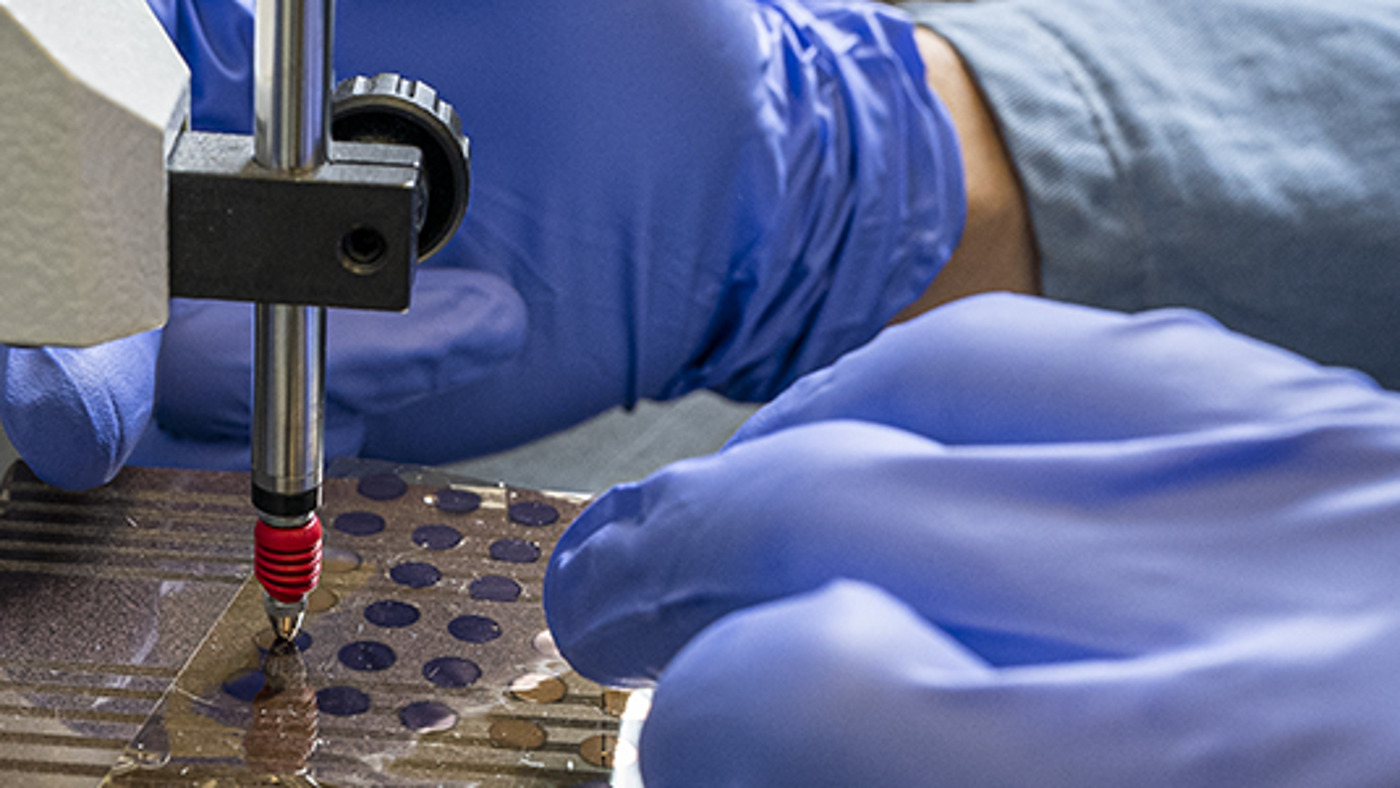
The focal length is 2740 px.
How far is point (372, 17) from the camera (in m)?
0.433
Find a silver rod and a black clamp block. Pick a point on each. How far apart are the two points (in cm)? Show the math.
Silver rod: pixel (294, 124), depth ≈ 27.8 cm
Black clamp block: pixel (294, 226), depth ≈ 27.8 cm
Gap across the image ≈ 1.0 cm
Depth gap = 27.8 - 27.8 = 0.0 cm
Total distance = √(gap across the image² + depth gap²) = √(1.0² + 0.0²) = 1.0 cm
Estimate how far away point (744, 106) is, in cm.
44.3
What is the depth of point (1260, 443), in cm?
28.2
